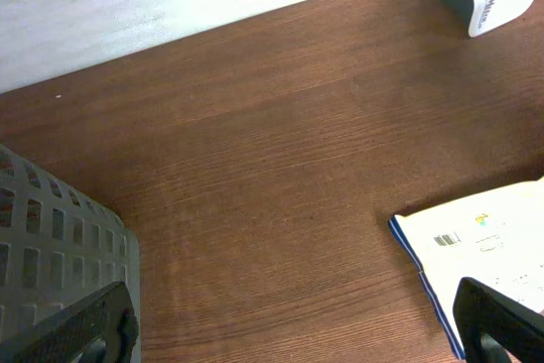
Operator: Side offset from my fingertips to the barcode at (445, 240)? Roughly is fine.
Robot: 6 inches to the right.
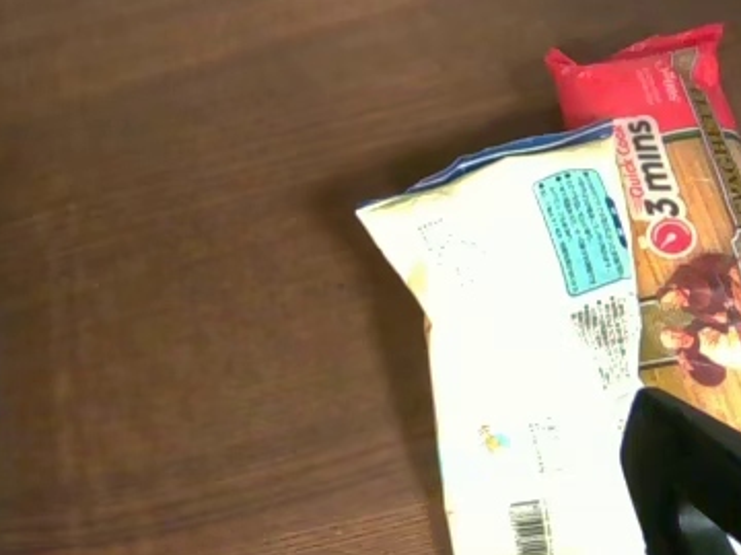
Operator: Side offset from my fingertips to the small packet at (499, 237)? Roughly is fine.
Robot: 4 inches to the right.
